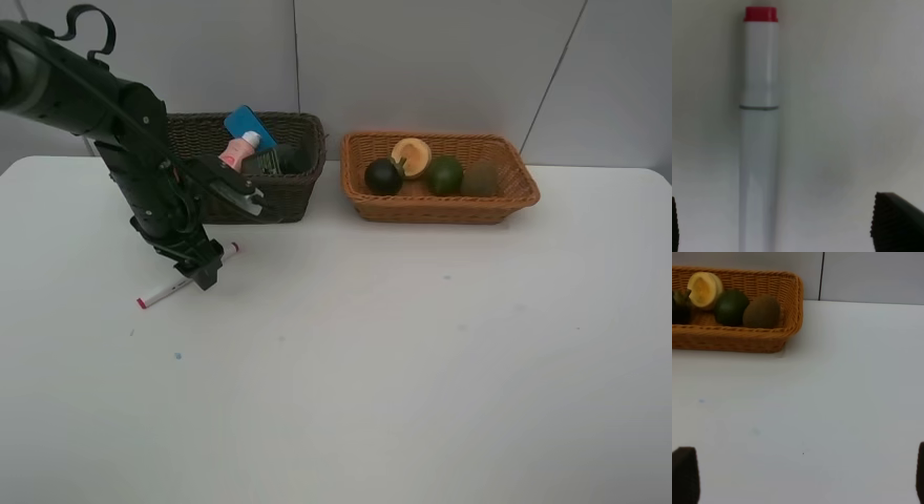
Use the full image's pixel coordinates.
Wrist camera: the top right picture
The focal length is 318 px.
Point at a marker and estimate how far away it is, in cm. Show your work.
Position in the image: (760, 105)
Endpoints: (741, 129), (777, 129)
Size in pixels = 777 - 741 = 36 px
Actual size ~ 1.5 cm
Distance from the camera = focal length * actual size / size in pixels = 318 * 1.5 / 36 = 13.2 cm
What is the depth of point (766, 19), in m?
0.12
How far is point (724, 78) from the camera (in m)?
0.13
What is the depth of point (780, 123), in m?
0.13
